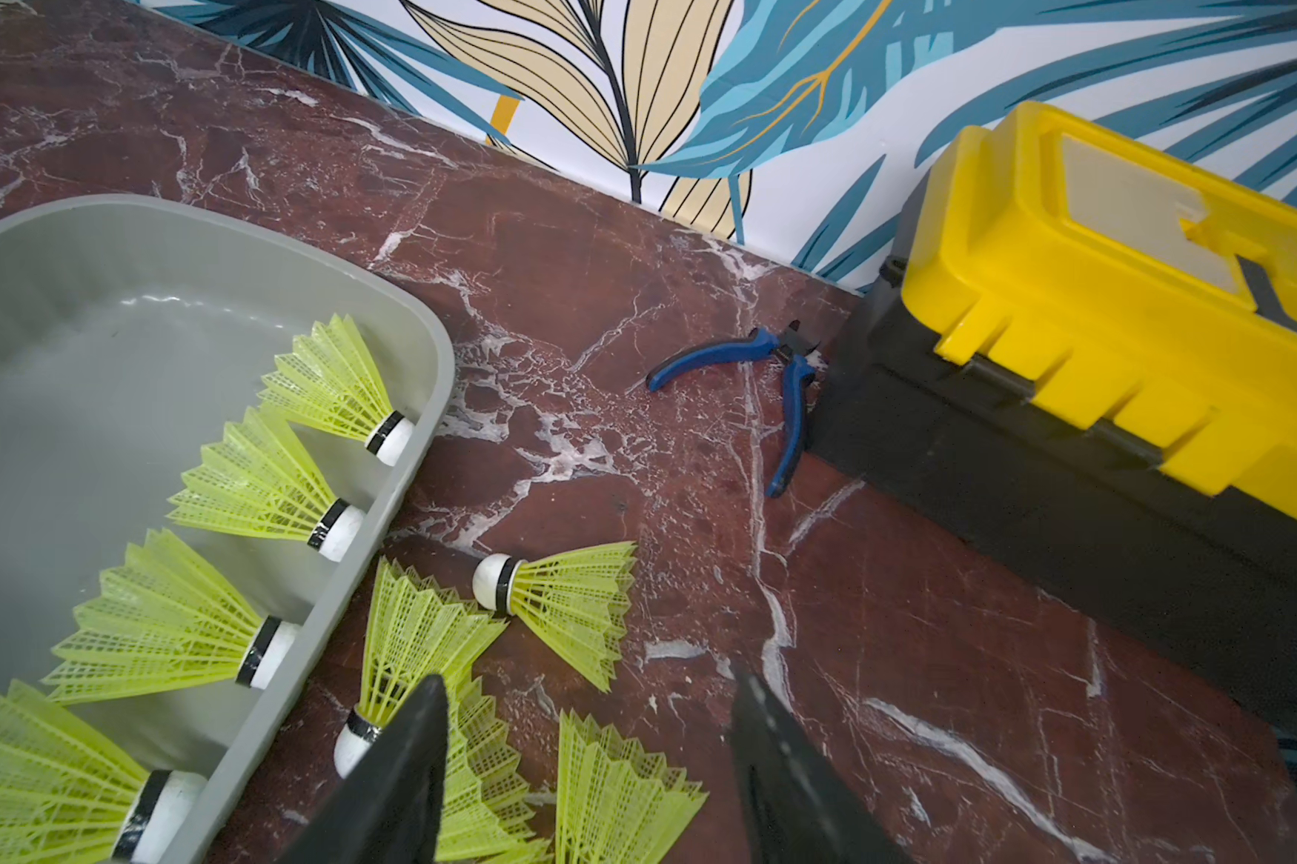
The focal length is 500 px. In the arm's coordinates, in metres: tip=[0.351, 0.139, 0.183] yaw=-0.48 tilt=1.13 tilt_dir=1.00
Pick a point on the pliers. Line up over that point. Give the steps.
Pliers: pixel (785, 347)
Where the gripper would land: (523, 772)
Gap right in the image ~ 0.176 m
Gap up in the image ~ 0.254 m
Image right, in the arm's axes = (cos(yaw), sin(yaw)) = (cos(-0.48), sin(-0.48)) = (0.887, -0.462)
Image up, in the arm's axes = (-sin(yaw), cos(yaw)) = (0.462, 0.887)
Move = gap right * image right + gap up * image up = 0.176 * (0.887, -0.462) + 0.254 * (0.462, 0.887) = (0.273, 0.144) m
Target = tip + move = (0.351, 0.139) + (0.273, 0.144) = (0.624, 0.283) m
Distance to move = sqrt(0.273**2 + 0.144**2) = 0.309 m
Already lined up (within 0.02 m)? 0.309 >= 0.02, so no
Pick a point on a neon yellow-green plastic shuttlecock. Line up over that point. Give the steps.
Neon yellow-green plastic shuttlecock: pixel (627, 803)
Where the gripper would land: (523, 772)
Gap right in the image ~ 0.040 m
Gap up in the image ~ -0.011 m
Image right, in the arm's axes = (cos(yaw), sin(yaw)) = (cos(-0.48), sin(-0.48)) = (0.887, -0.462)
Image up, in the arm's axes = (-sin(yaw), cos(yaw)) = (0.462, 0.887)
Move = gap right * image right + gap up * image up = 0.040 * (0.887, -0.462) + (-0.011) * (0.462, 0.887) = (0.030, -0.028) m
Target = tip + move = (0.351, 0.139) + (0.030, -0.028) = (0.381, 0.111) m
Distance to move = sqrt(0.030**2 + (-0.028)**2) = 0.041 m
Already lined up (within 0.02 m)? 0.041 >= 0.02, so no
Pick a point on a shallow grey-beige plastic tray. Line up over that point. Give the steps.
Shallow grey-beige plastic tray: pixel (89, 334)
Where the gripper would land: (523, 772)
Gap right in the image ~ -0.279 m
Gap up in the image ~ 0.198 m
Image right, in the arm's axes = (cos(yaw), sin(yaw)) = (cos(-0.48), sin(-0.48)) = (0.887, -0.462)
Image up, in the arm's axes = (-sin(yaw), cos(yaw)) = (0.462, 0.887)
Move = gap right * image right + gap up * image up = -0.279 * (0.887, -0.462) + 0.198 * (0.462, 0.887) = (-0.156, 0.305) m
Target = tip + move = (0.351, 0.139) + (-0.156, 0.305) = (0.195, 0.444) m
Distance to move = sqrt((-0.156)**2 + 0.305**2) = 0.343 m
Already lined up (within 0.02 m)? 0.343 >= 0.02, so no
